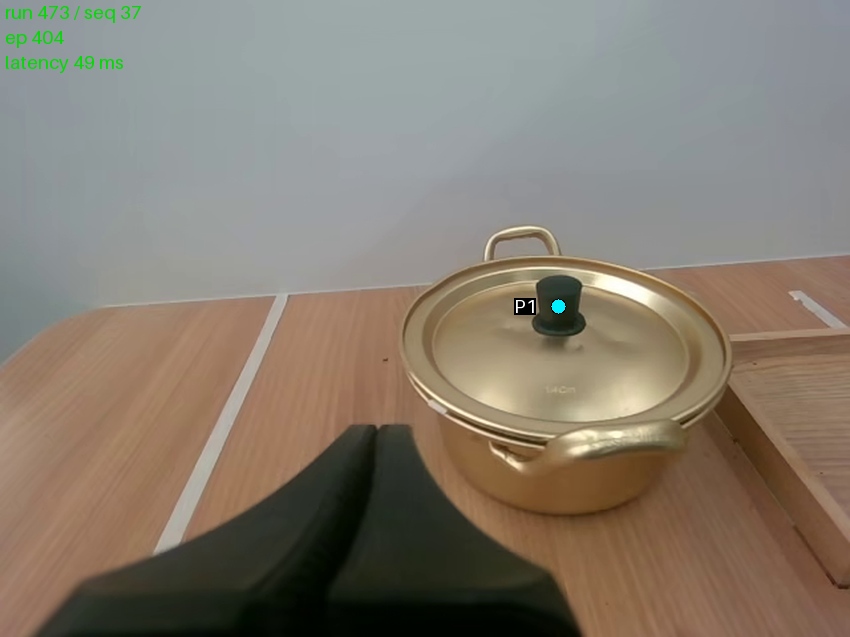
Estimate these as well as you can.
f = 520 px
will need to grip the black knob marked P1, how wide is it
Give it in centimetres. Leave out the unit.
2.1
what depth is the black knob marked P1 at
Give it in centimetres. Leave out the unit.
26.1
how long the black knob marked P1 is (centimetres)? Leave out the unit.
3.2
